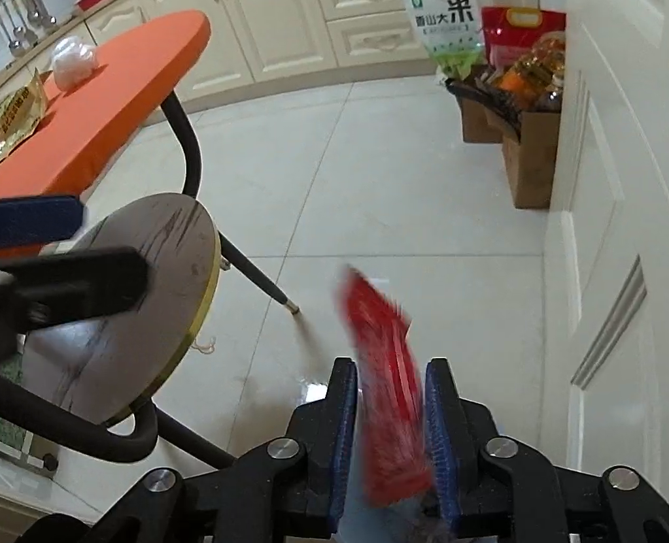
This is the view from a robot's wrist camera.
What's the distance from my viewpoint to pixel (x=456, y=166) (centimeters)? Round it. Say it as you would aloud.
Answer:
One hundred nine centimetres.
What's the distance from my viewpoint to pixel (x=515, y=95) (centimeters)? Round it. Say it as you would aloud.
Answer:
Seventy-seven centimetres.
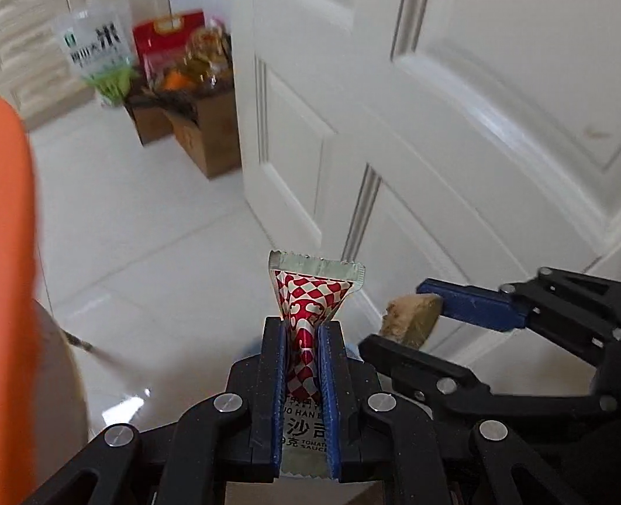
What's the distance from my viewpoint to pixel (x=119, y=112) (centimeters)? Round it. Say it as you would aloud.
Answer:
One hundred twenty-seven centimetres.
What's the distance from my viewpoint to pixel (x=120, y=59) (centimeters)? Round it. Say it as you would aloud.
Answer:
One hundred fourteen centimetres.
